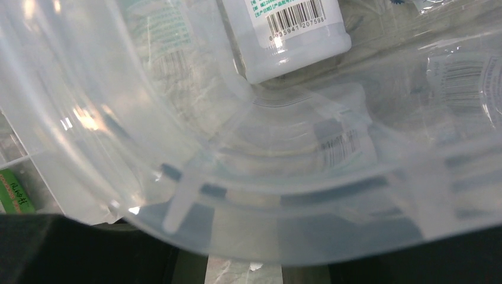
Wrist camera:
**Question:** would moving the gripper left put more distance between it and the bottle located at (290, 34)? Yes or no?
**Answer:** Yes

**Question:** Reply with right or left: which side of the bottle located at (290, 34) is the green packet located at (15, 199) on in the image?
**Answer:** Left

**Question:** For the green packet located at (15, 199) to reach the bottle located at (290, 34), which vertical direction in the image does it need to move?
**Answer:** Up

